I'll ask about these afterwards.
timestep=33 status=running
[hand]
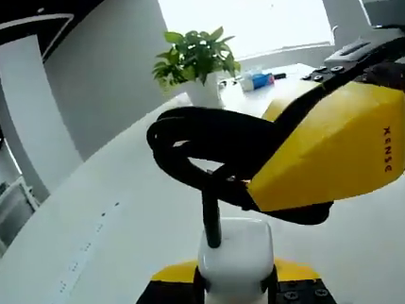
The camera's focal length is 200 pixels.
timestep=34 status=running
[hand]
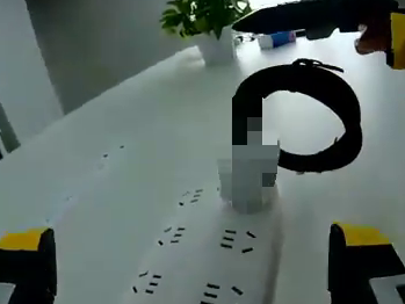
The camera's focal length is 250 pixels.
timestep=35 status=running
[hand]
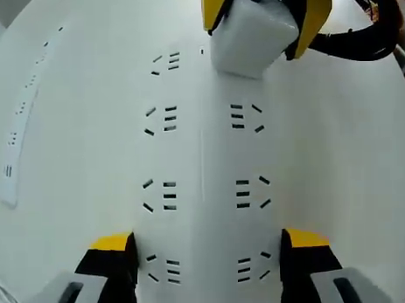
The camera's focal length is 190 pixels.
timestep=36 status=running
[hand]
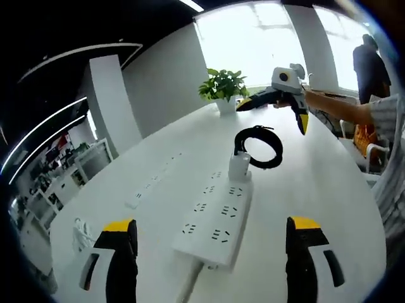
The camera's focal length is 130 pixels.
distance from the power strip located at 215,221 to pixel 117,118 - 282cm
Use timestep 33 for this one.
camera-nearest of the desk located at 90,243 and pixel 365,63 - pixel 365,63
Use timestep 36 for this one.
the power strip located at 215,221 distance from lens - 19cm
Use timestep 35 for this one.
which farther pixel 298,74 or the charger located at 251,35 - pixel 298,74
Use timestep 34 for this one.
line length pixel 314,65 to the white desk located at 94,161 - 40cm
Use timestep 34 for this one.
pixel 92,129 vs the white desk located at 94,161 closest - the white desk located at 94,161
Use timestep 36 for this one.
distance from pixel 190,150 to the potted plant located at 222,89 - 57cm
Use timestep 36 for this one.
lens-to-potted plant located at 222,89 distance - 83cm
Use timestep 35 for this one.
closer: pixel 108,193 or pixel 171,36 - pixel 108,193
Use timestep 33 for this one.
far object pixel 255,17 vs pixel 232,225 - pixel 255,17
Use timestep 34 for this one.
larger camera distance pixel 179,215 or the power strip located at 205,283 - pixel 179,215
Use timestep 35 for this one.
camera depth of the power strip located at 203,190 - 9cm
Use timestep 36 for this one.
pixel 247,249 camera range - 16cm
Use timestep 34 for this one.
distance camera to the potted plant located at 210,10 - 76cm
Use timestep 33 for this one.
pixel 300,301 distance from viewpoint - 5cm
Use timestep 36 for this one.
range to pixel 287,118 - 58cm
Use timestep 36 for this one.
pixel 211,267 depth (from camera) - 14cm
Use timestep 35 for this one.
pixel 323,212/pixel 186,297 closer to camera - pixel 186,297
